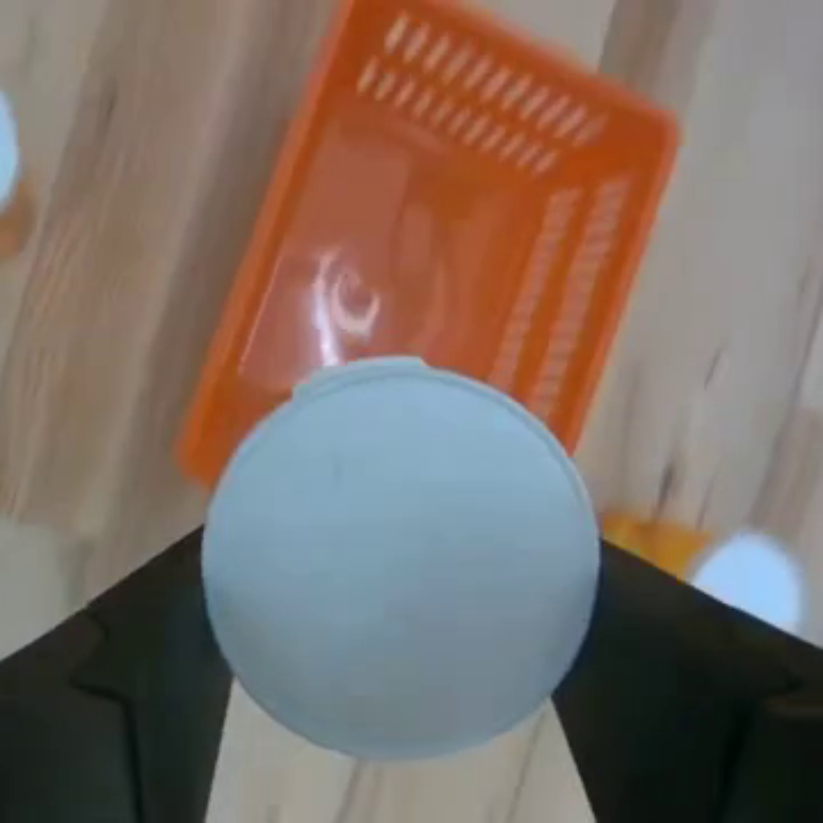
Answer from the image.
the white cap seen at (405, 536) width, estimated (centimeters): 4.4
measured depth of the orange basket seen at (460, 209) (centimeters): 27.0
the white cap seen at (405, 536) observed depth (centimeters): 8.2
